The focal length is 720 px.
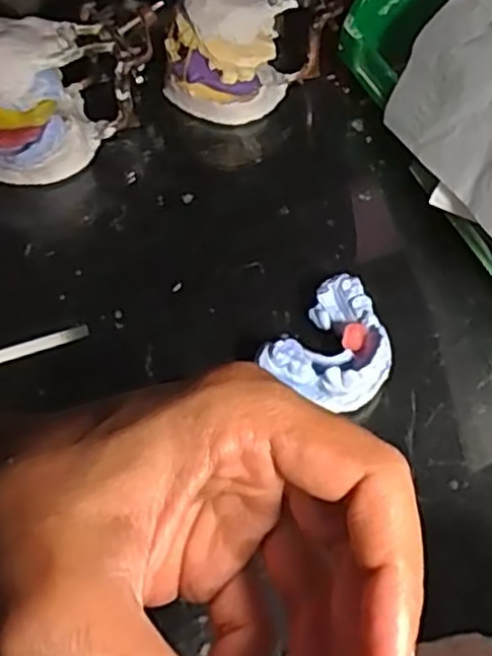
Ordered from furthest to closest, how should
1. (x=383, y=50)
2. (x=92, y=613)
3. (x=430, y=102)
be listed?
1. (x=383, y=50)
2. (x=430, y=102)
3. (x=92, y=613)

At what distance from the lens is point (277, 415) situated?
0.192 m

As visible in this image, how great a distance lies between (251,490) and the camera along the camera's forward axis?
0.671ft

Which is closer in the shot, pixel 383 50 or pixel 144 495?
pixel 144 495

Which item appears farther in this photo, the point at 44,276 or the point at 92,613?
the point at 44,276

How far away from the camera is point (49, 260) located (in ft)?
1.291

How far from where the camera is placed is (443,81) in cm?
35.1

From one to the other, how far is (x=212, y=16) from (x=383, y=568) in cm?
31.7

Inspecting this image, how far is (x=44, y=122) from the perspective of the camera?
38.7cm

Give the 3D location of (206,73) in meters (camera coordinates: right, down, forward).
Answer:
(-0.024, -0.150, 0.412)

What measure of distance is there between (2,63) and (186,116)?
0.115m

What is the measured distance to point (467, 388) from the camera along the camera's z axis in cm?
34.9

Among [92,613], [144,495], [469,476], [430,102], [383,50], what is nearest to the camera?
[92,613]

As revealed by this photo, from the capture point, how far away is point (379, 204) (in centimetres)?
40.2

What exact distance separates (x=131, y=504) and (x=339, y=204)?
0.254 metres

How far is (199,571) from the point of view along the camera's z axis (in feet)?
0.759

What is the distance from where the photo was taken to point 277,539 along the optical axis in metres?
0.224

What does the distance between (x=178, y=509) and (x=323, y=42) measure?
333mm

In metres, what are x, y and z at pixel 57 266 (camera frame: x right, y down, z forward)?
(-0.098, -0.035, 0.391)

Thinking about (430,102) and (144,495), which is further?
(430,102)

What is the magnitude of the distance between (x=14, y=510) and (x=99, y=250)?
9.03 inches

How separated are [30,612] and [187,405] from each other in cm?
5.5

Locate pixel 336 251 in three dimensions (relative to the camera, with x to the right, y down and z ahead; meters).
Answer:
(0.049, -0.042, 0.387)
